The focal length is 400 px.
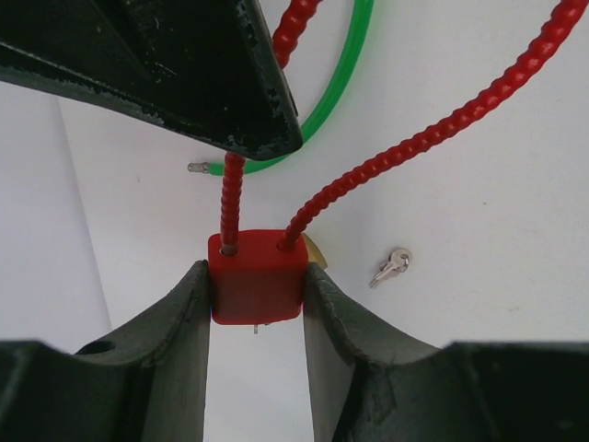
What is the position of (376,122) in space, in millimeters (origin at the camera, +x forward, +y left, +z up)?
(279, -56, 68)

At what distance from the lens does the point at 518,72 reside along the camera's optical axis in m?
0.095

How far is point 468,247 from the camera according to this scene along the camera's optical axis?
0.887 ft

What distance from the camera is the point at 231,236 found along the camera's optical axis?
121 millimetres

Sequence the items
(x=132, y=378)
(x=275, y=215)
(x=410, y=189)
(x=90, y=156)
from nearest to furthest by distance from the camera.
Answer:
(x=132, y=378)
(x=410, y=189)
(x=275, y=215)
(x=90, y=156)

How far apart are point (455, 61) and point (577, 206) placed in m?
0.106

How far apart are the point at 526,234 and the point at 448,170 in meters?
0.059

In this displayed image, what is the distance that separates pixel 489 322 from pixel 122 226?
0.466 metres

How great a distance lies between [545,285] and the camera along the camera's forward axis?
25.2 centimetres

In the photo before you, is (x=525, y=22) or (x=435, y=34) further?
(x=435, y=34)

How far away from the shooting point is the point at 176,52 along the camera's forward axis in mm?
75

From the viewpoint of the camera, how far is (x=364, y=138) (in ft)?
0.943

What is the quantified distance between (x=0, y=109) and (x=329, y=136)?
0.469 meters

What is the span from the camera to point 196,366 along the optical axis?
0.098 m

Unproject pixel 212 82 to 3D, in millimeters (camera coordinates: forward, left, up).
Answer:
(81, 17, 29)

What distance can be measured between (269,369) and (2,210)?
42.9 cm

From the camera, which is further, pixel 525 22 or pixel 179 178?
pixel 179 178

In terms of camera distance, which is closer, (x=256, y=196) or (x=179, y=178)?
(x=256, y=196)

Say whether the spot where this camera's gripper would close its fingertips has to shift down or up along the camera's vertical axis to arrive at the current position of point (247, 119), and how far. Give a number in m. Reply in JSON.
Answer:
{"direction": "up", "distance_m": 0.041}

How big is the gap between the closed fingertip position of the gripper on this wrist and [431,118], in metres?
0.168

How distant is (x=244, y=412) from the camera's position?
0.513 metres

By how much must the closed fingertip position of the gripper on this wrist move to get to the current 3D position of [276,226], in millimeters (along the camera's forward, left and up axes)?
(219, 4, 14)

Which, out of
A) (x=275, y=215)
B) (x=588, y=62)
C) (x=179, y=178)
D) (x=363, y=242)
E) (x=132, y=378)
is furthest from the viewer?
(x=179, y=178)

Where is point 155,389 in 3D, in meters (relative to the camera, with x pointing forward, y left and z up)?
(0.061, 0.022, -0.027)

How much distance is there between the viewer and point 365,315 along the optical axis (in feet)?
0.307

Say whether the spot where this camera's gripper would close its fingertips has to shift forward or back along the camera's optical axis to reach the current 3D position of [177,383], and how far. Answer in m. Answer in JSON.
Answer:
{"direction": "back", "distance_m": 0.072}

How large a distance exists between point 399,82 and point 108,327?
65.7cm
